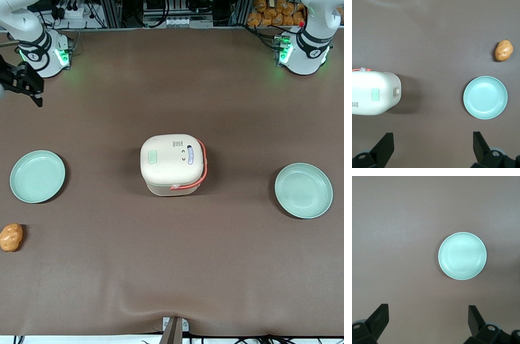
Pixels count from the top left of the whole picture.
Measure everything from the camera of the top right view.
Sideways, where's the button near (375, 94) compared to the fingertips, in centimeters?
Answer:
left: 23
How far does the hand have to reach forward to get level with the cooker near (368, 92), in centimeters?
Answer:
31
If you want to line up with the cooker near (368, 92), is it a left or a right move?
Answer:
left
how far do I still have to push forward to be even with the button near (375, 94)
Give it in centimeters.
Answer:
31
